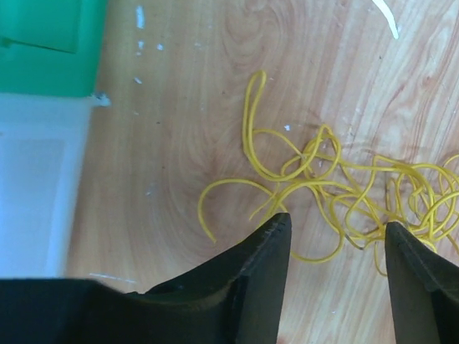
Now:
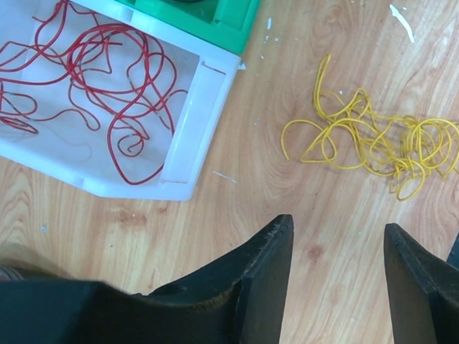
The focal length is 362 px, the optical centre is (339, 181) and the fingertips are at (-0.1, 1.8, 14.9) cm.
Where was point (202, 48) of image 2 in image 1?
out of view
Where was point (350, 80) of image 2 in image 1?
[301, 107]
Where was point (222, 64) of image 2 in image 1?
[49, 125]
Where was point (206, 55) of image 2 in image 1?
[3, 120]
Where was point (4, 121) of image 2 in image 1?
out of view
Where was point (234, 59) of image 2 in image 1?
[76, 105]
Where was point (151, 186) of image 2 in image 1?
out of view
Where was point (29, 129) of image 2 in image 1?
out of view
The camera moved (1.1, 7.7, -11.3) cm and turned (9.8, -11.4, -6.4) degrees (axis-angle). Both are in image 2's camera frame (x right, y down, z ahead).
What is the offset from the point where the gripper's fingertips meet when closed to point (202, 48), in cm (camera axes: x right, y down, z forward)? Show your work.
In image 1: out of view, so can't triangulate
Depth by eye ≈ 24.3 cm
Right of the camera = (x - centre x) · depth / focal length = (202 - 339) · 24.3 / 362 = -9.2 cm
Down from the camera = (y - centre y) · depth / focal length = (48 - 181) · 24.3 / 362 = -8.9 cm
Offset = (right, down, depth) - fingertips = (-9.2, -8.9, 24.3) - (-0.1, 1.8, 14.9) = (-9.1, -10.7, 9.4) cm
Between the fingers? no
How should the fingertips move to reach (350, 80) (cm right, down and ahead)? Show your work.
In image 1: (301, 107)
Lens distortion: small
Without the rotation = (301, 107) rotated by (-9.8, 11.4, 6.4) degrees = (378, 170)
Disparity in y = 170 - 80 = 90 px
Pixels from centre = 170 - 181 = -11 px
Depth = (focal length · move down - pixels from centre · move ahead) / disparity = (362 · 7.7 - (-11) · (-11.3)) / 90 = (2787.4 - 124.3) / 90 = 2663.1 / 90 = 29.6 cm
Right of the camera = (x - centre x) · depth / focal length = (350 - 339) · 29.6 / 362 = 0.9 cm
Down from the camera = (y - centre y) · depth / focal length = (80 - 181) · 29.6 / 362 = -8.3 cm
Offset = (right, down, depth) - fingertips = (0.9, -8.3, 29.6) - (-0.1, 1.8, 14.9) = (1.0, -10.1, 14.7) cm
Between the fingers? no
